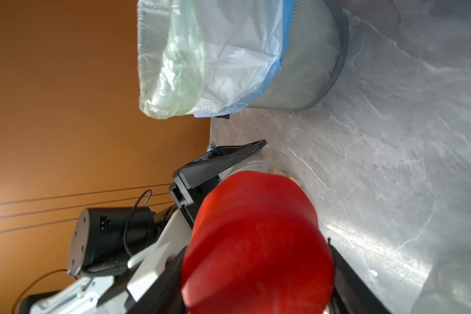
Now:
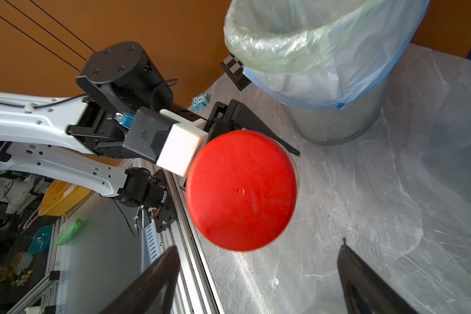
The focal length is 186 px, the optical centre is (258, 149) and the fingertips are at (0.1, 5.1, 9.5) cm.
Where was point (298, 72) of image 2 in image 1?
[205, 85]
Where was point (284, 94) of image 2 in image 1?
[229, 104]
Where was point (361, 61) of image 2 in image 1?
[245, 12]
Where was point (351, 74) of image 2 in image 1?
[254, 32]
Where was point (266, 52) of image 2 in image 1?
[163, 100]
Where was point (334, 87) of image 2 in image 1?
[252, 58]
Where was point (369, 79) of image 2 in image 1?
[279, 13]
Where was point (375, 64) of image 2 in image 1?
out of view
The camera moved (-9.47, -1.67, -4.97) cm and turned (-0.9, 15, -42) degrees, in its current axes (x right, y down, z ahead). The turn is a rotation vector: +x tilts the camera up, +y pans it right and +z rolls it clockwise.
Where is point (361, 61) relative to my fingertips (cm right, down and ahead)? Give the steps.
Match in image 1: (245, 12)
Lens distortion: small, but non-square pixels can throw off triangulation
Estimated depth ≈ 22.8 cm
Right of the camera ≈ 12.7 cm
Down from the camera ≈ -10.1 cm
From the fingertips = (right, down, depth) - fingertips = (12.7, -10.1, 22.8) - (0.1, 5.1, 9.5) = (12.6, -15.2, 13.3) cm
Between the fingers? no
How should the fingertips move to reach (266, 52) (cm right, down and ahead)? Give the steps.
Match in image 1: (163, 100)
Lens distortion: small
Without the rotation = (163, 100) rotated by (0.9, -15, 42) degrees = (168, 12)
Shift in x = 168 - 266 = -98 px
Pixels from centre = 168 - 258 = -90 px
Depth = (focal length * move right - pixels from centre * move ahead) / shift = (186 * (-9.47) - (-90) * (-4.97)) / (-98) = (-1761.42 - 447.3) / (-98) = -2208.72 / (-98) = 22.5 cm
Right of the camera ≈ 1.0 cm
Down from the camera ≈ -11.0 cm
From the fingertips = (right, down, depth) - fingertips = (1.0, -11.0, 22.5) - (0.1, 5.1, 9.5) = (0.9, -16.1, 13.0) cm
Between the fingers? no
